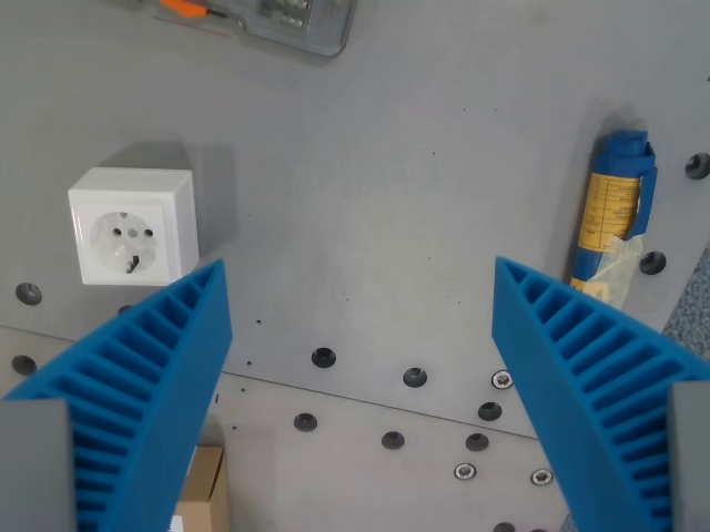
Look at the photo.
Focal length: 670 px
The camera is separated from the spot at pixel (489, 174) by 43.4 centimetres.
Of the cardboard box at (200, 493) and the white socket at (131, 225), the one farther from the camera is the cardboard box.
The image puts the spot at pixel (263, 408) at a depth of 51.4 centimetres.
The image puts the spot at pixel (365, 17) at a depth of 39.3 centimetres.
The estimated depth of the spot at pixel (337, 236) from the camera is 45.3 centimetres.
